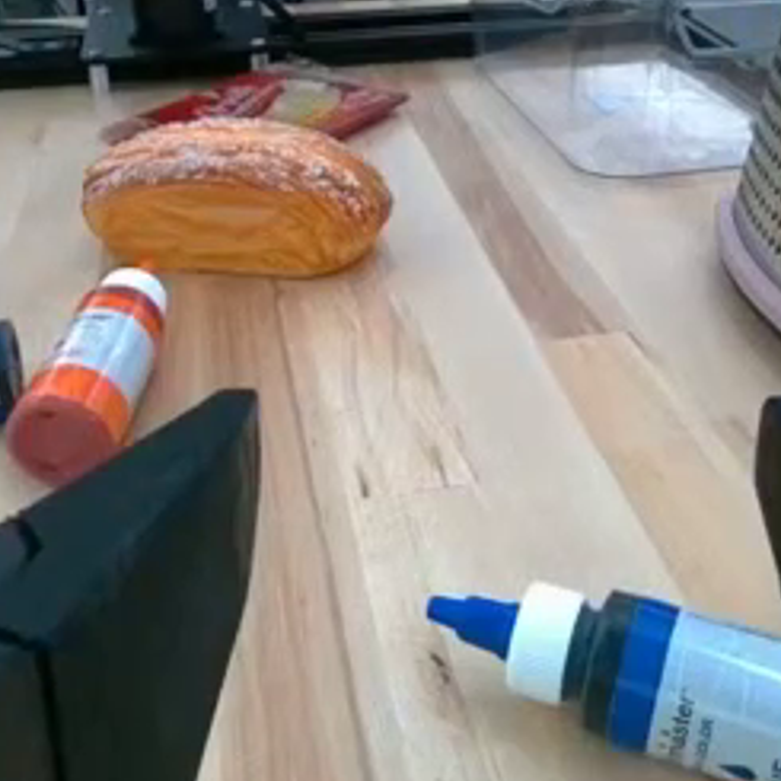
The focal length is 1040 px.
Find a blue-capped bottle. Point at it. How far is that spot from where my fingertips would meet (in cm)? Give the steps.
Where the fingertips would meet: pixel (515, 438), depth ≈ 10.9 cm
Blue-capped bottle: pixel (702, 696), depth ≈ 23.3 cm
Forward = object depth - fingertip depth = 23.3 - 10.9 = 12.4 cm
Right of the fingertips ≈ 5.4 cm
Down from the fingertips ≈ 8.0 cm
Total distance = √(forward² + right² + down²) = √(12.4² + 5.4² + 8.0²) = 15.7 cm
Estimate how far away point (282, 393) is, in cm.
38.6
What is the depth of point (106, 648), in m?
0.067
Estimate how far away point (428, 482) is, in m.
0.342
